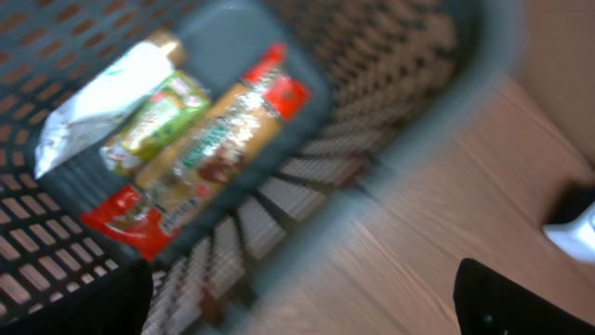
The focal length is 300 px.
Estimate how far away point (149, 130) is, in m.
0.346
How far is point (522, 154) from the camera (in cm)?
53.2
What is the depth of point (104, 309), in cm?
7.4
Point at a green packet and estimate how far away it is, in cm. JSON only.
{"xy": [178, 103], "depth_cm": 35.1}
